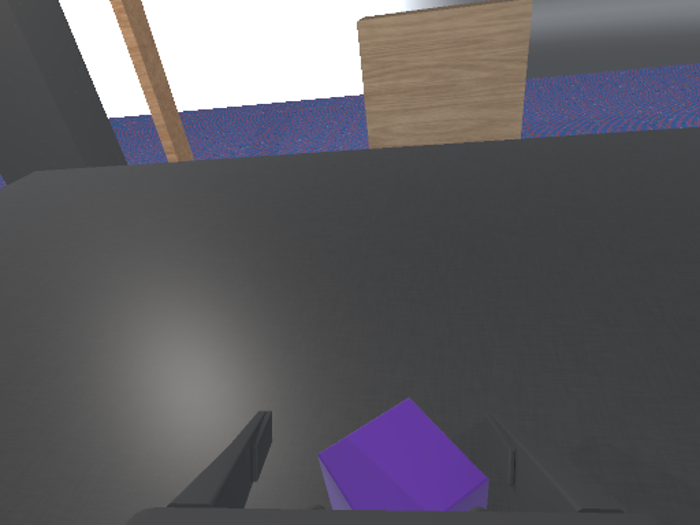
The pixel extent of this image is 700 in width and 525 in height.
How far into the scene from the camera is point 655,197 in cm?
37.8

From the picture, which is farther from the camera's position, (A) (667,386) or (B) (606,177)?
(B) (606,177)

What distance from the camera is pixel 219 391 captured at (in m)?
0.254

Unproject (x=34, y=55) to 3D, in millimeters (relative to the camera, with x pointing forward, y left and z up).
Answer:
(1199, 865, 568)

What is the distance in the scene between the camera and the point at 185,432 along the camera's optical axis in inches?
9.16

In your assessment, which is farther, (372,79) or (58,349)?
(372,79)

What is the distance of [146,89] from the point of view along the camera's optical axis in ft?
4.854

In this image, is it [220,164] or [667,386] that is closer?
[667,386]

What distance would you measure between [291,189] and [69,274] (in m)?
0.232

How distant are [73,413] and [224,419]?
0.095 m

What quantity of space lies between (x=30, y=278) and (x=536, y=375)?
42.5cm

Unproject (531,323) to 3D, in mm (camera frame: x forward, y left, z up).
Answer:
(269, -111, -37)

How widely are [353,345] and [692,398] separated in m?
0.175

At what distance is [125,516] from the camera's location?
0.198 meters

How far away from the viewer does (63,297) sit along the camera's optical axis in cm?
36.2

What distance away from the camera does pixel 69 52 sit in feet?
4.299

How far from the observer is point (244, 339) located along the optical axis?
289 millimetres
